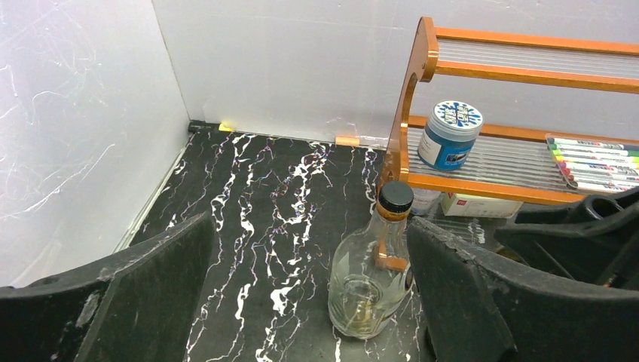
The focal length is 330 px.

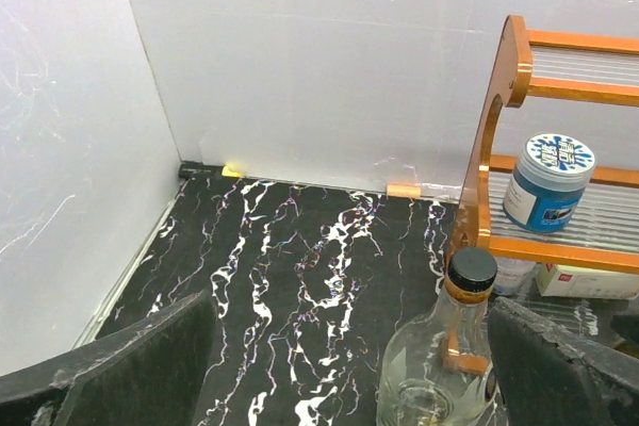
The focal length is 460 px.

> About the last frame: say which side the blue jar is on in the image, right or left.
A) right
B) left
A)
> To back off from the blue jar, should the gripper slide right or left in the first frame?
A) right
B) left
B)
